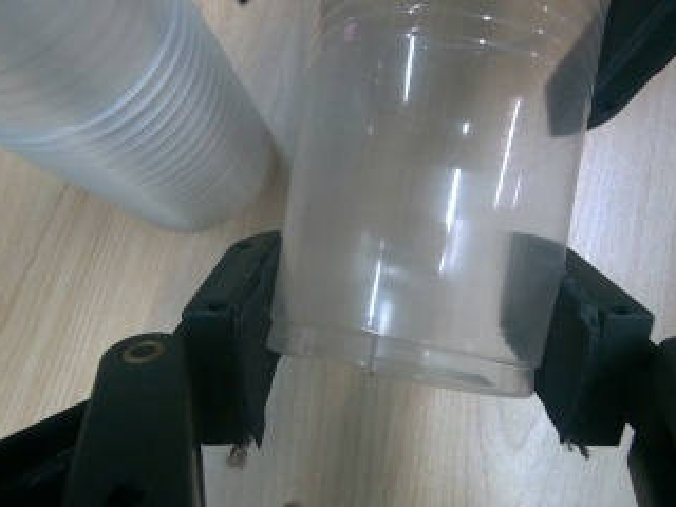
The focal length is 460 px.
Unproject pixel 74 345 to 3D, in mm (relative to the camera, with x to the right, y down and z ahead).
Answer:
(-113, 40, 200)

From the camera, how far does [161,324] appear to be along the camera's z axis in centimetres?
19.7

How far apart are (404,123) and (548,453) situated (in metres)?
0.15

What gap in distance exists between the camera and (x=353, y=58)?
82mm

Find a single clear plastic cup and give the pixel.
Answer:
(423, 191)

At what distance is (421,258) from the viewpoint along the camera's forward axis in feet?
0.26

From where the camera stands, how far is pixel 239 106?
0.17m

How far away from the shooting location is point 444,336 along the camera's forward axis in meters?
0.08

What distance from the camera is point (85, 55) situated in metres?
0.10

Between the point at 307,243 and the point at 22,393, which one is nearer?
the point at 307,243

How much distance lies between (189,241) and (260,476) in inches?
3.99

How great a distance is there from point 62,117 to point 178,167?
4.1 cm

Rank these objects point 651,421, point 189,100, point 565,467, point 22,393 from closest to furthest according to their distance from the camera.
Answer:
point 651,421
point 189,100
point 565,467
point 22,393

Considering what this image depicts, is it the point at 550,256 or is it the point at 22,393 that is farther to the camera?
the point at 22,393

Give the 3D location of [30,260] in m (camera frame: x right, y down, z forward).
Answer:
(-0.140, 0.003, 0.212)

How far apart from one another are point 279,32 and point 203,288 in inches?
6.94

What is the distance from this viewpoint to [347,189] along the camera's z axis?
0.269 feet

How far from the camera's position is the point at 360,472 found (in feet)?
0.57
